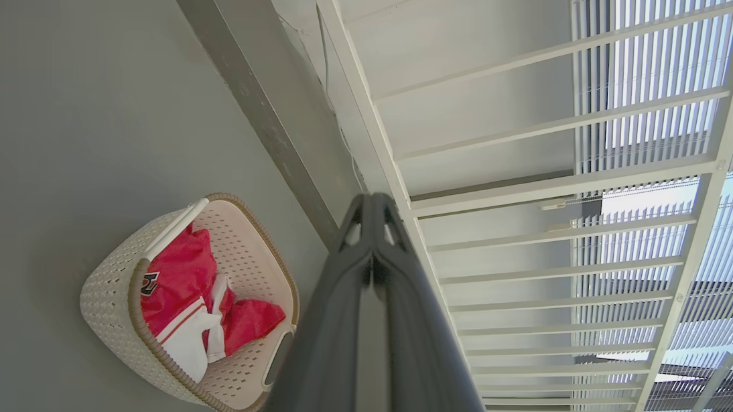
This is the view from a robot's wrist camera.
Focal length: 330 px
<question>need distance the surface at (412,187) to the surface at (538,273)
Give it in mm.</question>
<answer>538 millimetres</answer>
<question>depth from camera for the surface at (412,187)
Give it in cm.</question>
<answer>129.4 centimetres</answer>
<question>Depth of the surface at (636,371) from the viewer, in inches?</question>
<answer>52.0 inches</answer>
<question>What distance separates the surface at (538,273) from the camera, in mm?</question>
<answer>1159 millimetres</answer>
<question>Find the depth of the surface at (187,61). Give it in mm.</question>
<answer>609 millimetres</answer>
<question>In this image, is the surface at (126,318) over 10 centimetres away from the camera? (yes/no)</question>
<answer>Yes</answer>
